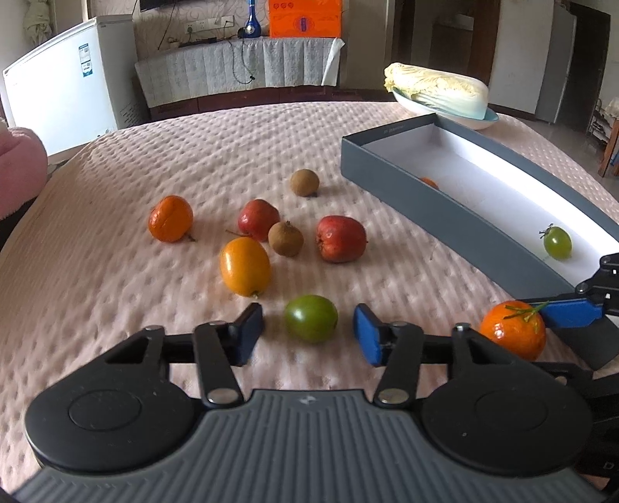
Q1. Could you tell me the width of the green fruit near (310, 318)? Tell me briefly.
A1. Approximately 0.030m.

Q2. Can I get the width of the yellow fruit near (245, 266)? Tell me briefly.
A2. It's about 0.031m across.

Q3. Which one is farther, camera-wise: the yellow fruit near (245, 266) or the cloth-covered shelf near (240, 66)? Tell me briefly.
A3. The cloth-covered shelf is more distant.

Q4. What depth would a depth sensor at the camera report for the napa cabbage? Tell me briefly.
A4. I'd say 0.408m.

